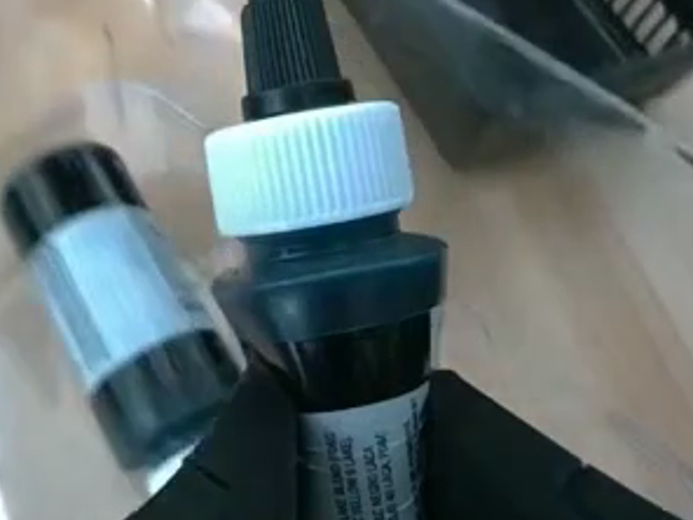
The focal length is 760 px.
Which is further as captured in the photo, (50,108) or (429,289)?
(50,108)

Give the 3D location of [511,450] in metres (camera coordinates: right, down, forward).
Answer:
(0.017, 0.020, 0.079)

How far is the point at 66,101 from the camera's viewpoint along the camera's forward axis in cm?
23.4

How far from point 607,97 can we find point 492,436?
16.8cm

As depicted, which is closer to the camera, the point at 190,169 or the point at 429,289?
the point at 429,289

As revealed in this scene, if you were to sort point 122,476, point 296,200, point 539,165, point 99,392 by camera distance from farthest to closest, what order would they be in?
point 539,165, point 122,476, point 99,392, point 296,200

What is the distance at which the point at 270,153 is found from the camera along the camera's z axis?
3.52 inches

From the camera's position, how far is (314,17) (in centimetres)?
9.5

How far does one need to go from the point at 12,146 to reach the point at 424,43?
127mm

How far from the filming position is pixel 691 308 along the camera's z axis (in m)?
0.235

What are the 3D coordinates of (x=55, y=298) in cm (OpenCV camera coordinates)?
(-6.6, 0.9, 16.8)

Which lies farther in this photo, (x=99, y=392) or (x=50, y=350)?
(x=50, y=350)

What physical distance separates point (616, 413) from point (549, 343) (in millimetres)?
26

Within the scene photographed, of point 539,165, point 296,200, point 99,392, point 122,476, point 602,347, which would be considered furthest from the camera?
point 539,165

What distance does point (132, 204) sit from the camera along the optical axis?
180mm

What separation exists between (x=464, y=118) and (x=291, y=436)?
0.159 m

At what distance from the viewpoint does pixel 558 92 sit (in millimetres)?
206

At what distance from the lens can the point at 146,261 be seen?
172mm

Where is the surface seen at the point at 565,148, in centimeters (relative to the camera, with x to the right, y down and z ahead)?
(7.2, -3.7, 25.6)

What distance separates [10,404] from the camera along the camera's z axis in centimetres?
18.9

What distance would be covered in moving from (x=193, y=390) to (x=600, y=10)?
20.8 cm

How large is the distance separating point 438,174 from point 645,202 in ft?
0.222

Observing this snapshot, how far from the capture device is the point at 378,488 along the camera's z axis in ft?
0.294
